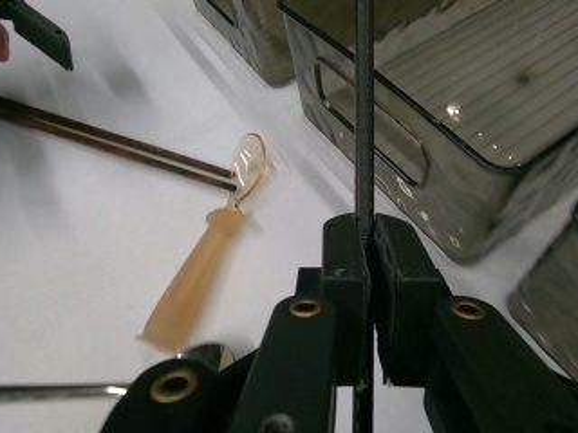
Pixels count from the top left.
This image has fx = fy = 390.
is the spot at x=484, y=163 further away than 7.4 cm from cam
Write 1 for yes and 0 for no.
1
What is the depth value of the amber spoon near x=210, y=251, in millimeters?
Its depth is about 208 mm.
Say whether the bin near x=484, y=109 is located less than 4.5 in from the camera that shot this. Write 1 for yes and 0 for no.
0
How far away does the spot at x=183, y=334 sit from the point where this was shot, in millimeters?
The depth is 191 mm.
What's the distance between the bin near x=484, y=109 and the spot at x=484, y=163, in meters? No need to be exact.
0.13 m or so.
